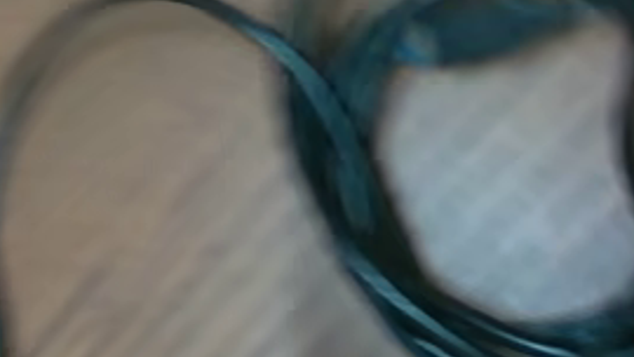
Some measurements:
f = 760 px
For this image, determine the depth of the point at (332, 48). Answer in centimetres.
The point at (332, 48) sits about 24.0 cm away.
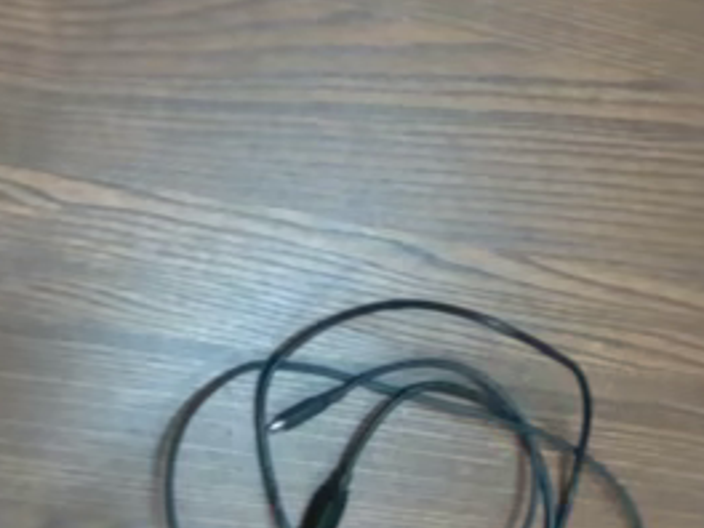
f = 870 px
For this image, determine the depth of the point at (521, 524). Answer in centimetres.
The point at (521, 524) sits about 46.5 cm away.
